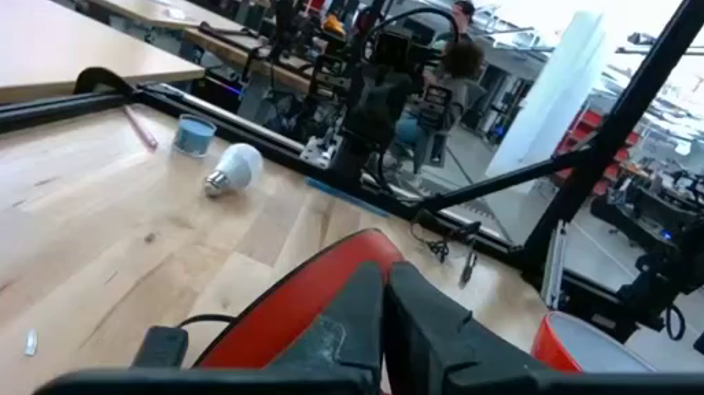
1. How much distance separates the camera from point (523, 270)? No need to be exact. Tell me briefly.
Point (523, 270) sits about 83 cm away.
2. Can you tell how far point (275, 222) is from the camera? No need to be exact. Tell me briefly.
The camera is 56 cm from point (275, 222).
3. distance camera point (22, 58)
No need to be exact. Tell me briefly.
I'd estimate 75 cm.
4. What's the range from the camera to point (513, 0)? No need to be exact. Tell me briefly.
Its depth is about 412 cm.
5. Let me know the depth of point (353, 81). No need to be exact. Tell me briefly.
Somewhere near 58 cm.
6. Any idea how far point (523, 270) is from point (513, 0)? No need to be exact. Tell me briefly.
It comes to 400 cm.
7. How much distance separates the camera from point (421, 228)? No need to be exact. Tell me briefly.
78 cm.
8. Quick one: depth of point (271, 177)? No need to be exact. Tell me briefly.
Its depth is about 70 cm.
